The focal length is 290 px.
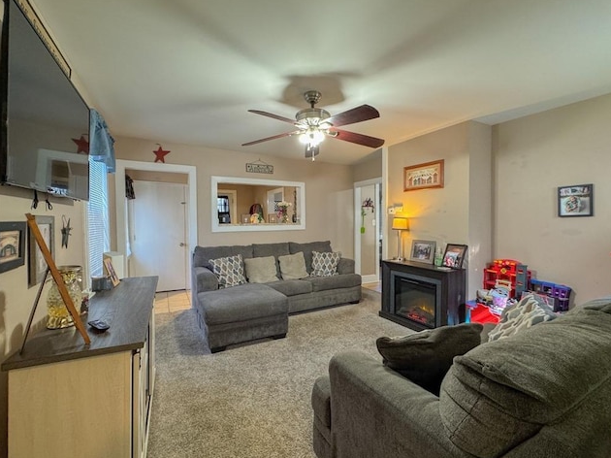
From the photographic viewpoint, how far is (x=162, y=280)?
5.23 meters

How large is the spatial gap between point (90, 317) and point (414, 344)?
1594 mm

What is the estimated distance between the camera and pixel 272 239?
5.03 meters

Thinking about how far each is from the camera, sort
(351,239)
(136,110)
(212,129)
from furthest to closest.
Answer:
(351,239) > (212,129) > (136,110)

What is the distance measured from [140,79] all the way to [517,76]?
10.1ft

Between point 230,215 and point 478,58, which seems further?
point 230,215

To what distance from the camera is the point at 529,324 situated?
4.45 feet

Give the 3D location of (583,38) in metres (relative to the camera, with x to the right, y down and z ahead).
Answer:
(1.80, -1.24, 1.84)

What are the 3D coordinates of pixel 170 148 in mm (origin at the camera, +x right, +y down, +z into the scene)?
(-1974, -1170, 4180)

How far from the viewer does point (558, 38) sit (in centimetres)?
184

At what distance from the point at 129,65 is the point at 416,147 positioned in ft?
11.0

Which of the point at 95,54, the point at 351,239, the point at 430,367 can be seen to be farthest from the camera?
the point at 351,239

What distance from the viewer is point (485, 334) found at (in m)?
1.95

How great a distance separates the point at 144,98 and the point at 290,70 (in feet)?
4.95

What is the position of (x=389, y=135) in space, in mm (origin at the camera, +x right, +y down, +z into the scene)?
(1166, -1298, 3951)

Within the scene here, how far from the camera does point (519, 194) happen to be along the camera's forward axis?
321 centimetres

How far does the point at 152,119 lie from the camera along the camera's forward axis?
3274mm

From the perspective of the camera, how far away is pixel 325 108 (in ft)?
9.71

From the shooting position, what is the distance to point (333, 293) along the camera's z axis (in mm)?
4193

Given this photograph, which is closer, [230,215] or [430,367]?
[430,367]

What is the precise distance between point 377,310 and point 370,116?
2840mm

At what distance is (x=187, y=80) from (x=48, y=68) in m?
1.12

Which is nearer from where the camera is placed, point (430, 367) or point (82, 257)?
point (430, 367)
